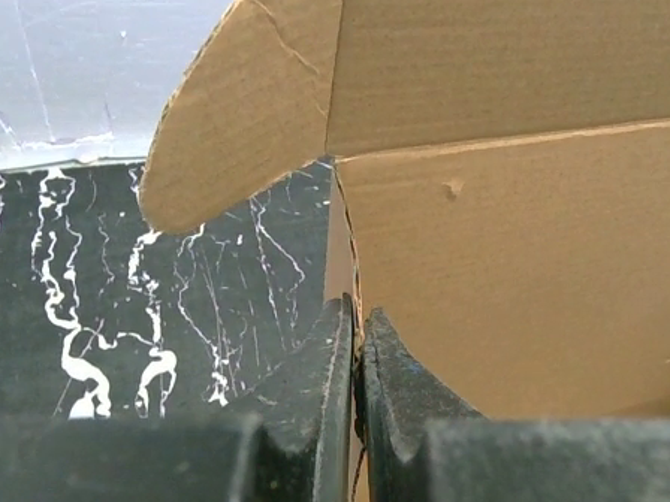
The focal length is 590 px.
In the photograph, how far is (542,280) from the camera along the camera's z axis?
199 millimetres

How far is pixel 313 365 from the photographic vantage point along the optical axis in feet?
0.330

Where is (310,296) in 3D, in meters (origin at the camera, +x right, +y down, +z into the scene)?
(-0.017, 0.032, 0.408)

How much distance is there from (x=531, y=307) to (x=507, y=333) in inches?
0.57

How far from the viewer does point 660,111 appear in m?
0.160

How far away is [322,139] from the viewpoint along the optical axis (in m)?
0.136

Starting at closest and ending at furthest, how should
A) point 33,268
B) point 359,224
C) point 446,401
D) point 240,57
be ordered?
point 446,401, point 240,57, point 359,224, point 33,268

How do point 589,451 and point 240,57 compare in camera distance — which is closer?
point 589,451

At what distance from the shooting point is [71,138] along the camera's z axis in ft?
1.508

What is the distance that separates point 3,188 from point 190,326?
179 mm

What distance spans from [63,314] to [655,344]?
1.109 ft

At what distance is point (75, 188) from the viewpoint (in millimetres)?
440

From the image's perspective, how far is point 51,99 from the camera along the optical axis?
0.434 m

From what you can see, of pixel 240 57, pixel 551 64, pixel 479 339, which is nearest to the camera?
pixel 240 57

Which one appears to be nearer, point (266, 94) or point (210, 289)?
point (266, 94)

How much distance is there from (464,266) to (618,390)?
0.159 meters

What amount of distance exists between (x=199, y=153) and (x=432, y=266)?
8.5 cm

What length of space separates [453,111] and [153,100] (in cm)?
36.6

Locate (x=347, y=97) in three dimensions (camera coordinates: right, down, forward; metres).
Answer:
(0.003, -0.034, 0.130)

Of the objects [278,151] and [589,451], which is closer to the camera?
[589,451]

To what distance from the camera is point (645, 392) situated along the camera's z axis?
0.298 metres

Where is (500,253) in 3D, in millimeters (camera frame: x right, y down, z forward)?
(52, 1, 182)

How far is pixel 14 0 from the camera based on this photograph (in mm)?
377
